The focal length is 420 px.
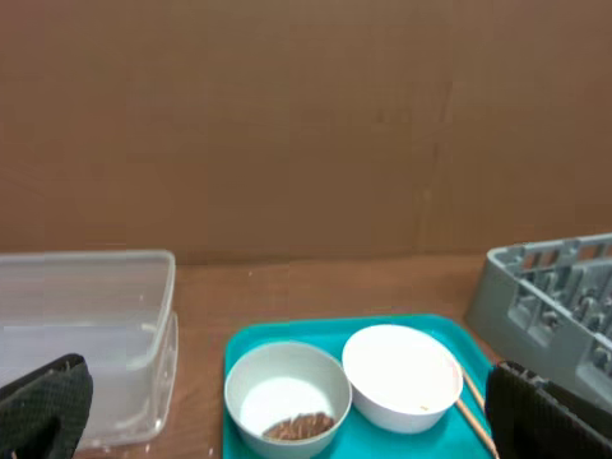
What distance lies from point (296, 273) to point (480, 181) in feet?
1.093

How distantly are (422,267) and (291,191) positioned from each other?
25.8cm

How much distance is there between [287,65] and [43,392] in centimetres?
53.3

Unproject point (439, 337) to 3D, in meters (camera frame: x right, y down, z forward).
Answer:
(0.172, 0.139, 0.540)

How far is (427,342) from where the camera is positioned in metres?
0.465

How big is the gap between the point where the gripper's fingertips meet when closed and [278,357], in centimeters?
36.7

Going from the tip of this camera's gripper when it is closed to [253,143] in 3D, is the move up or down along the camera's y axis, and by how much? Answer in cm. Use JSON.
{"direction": "up", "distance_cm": 15.7}

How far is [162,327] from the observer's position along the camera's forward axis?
1.253ft

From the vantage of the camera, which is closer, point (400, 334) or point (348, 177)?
point (400, 334)

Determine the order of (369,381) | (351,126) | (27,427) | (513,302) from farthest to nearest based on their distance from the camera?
(351,126)
(513,302)
(369,381)
(27,427)

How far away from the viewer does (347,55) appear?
1.818 feet

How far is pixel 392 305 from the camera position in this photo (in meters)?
0.604

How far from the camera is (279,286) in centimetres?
62.8

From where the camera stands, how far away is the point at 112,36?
498 millimetres

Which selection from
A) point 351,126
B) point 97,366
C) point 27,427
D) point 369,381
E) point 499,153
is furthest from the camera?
point 499,153

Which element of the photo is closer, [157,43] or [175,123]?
[157,43]

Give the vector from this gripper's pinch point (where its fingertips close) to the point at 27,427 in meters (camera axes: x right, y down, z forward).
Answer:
(-0.045, 0.001, -0.024)

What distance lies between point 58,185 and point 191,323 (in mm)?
276

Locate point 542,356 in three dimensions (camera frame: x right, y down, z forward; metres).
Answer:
(0.263, 0.141, 0.467)

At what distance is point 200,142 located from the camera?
576mm

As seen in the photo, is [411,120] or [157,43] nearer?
[157,43]

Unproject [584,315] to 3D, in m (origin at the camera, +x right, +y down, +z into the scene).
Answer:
(0.353, 0.109, 0.533)

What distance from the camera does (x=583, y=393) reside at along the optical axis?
0.423m

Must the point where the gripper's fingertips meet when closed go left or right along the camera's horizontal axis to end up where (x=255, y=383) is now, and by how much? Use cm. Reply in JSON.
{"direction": "left", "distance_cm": 4.9}

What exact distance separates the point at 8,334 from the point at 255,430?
1.103ft

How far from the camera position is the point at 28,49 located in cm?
48.9

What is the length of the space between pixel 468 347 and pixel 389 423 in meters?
0.172
